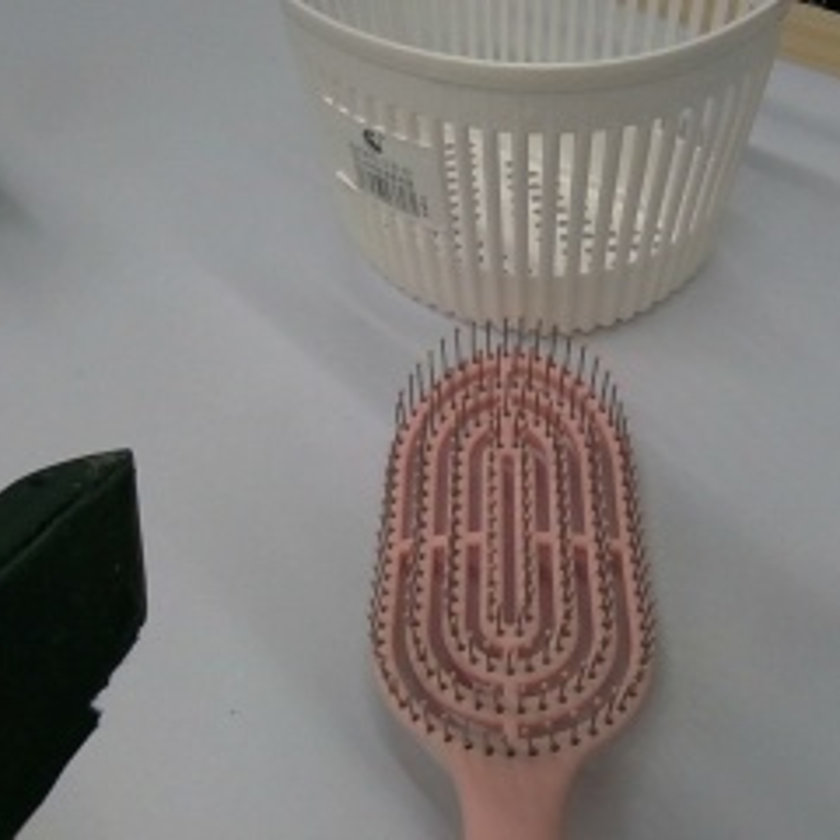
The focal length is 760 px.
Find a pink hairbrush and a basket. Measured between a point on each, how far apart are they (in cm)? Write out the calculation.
Pink hairbrush: at (509, 614), depth ≈ 19.2 cm
Basket: at (537, 120), depth ≈ 19.0 cm
Difference in the image plane ≈ 12.4 cm
Depth difference = 19.2 - 19.0 = 0.2 cm
Total distance = √(difference in the image plane² + depth difference²) = √(12.4² + 0.2²) = 12.4 cm
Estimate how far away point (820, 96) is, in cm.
33.3
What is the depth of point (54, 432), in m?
0.260
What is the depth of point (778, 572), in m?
0.204
